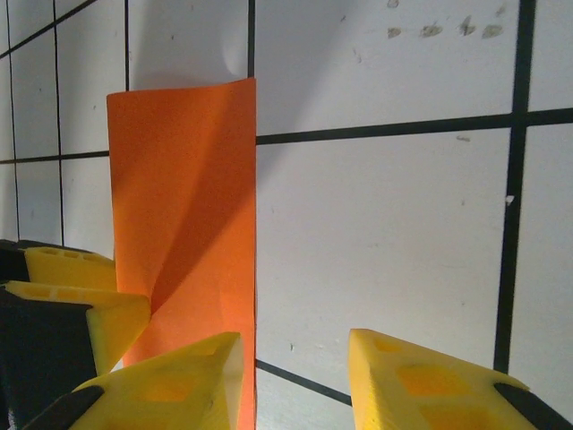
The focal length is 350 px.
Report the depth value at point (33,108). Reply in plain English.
Roughly 0.299 m from the viewpoint.

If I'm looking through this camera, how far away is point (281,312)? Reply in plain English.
About 0.151 m.

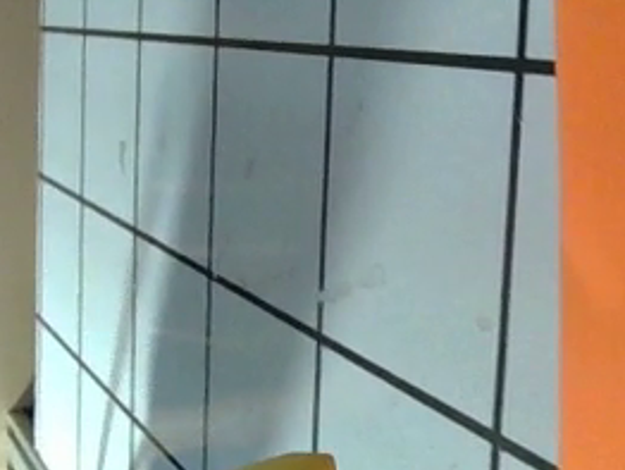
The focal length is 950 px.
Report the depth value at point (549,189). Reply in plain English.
Roughly 0.227 m from the viewpoint.

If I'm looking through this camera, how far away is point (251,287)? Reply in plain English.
About 0.388 m.

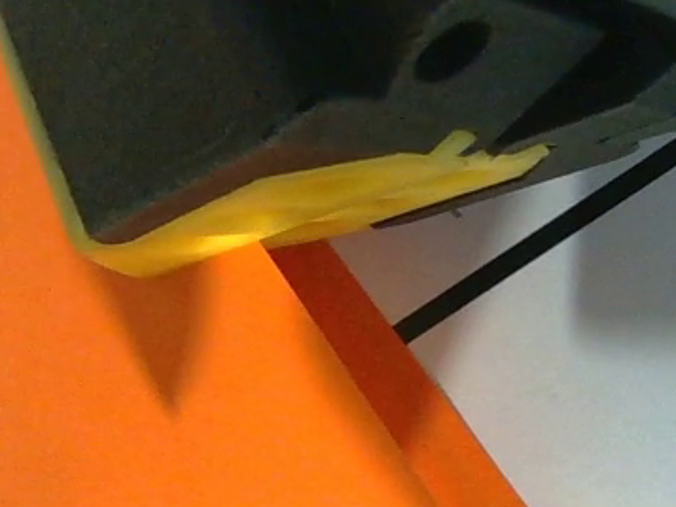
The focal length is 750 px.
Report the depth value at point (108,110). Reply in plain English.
Roughly 0.070 m from the viewpoint.

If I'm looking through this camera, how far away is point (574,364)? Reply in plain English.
About 0.118 m.

